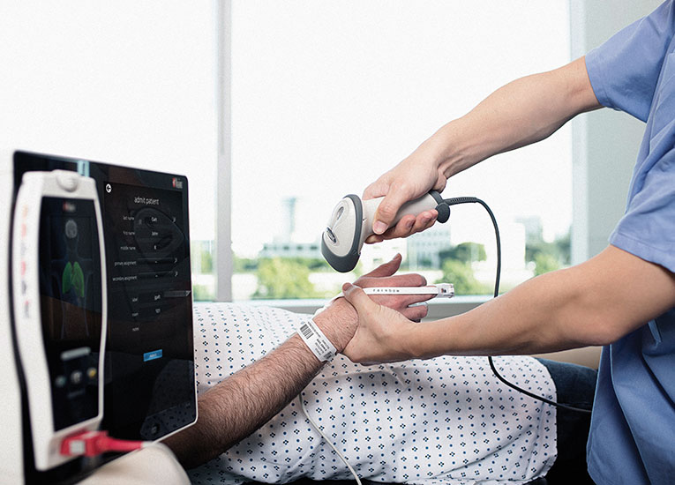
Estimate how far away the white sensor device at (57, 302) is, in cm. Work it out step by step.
Endpoints: (51, 171), (70, 461)
Actual size ~ 27.1 cm
Size in the image = sqrt((70 - 51)**2 + (461 - 171)**2) = 291 px
Focal length ~ 520 px
Distance from the camera = focal length * actual size / size in the image = 520 * 27.1 / 291 = 48.4 cm
